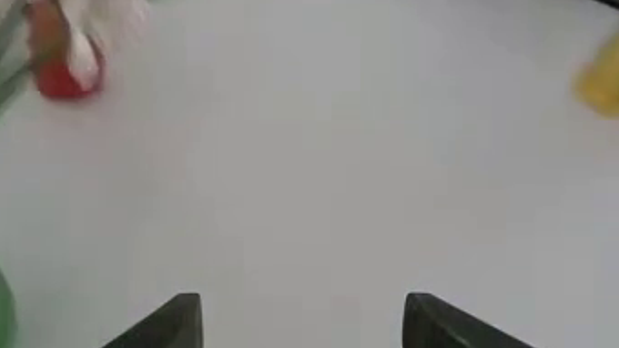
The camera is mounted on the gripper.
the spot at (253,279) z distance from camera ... 37.7 cm.
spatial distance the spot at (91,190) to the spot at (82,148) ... 3.7 cm.
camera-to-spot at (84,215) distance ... 37.0 cm.
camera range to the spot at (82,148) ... 40.4 cm.
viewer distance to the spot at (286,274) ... 38.7 cm.
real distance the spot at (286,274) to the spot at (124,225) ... 11.1 cm.
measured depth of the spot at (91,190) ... 38.4 cm.
